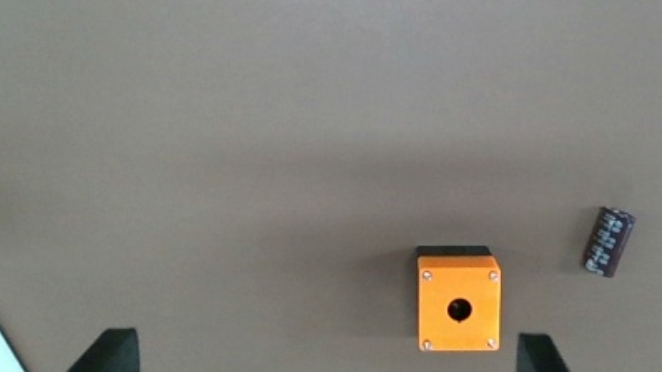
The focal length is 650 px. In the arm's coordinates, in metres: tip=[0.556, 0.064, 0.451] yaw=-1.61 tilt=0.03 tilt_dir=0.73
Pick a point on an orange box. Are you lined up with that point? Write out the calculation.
Orange box: at (456, 299)
Going straight down, the gripper lands at: (372, 133)
Offset right in the picture ≈ 0.075 m
Offset up in the picture ≈ -0.148 m
Picture right, in the arm's axes = (cos(yaw), sin(yaw)) = (cos(-1.61), sin(-1.61)) = (-0.039, -0.999)
Picture up, in the arm's axes = (-sin(yaw), cos(yaw)) = (0.999, -0.039)
Move = offset right × picture right + offset up × picture up = 0.075 × (-0.039, -0.999) + (-0.148) × (0.999, -0.039) = (-0.151, -0.069) m
Goal = tip + move = (0.556, 0.064) + (-0.151, -0.069) = (0.405, -0.005) m
Distance to move = √((-0.151)² + (-0.069)²) = 0.166 m
Lined up (within 0.02 m)? 0.166 ≥ 0.02, so no
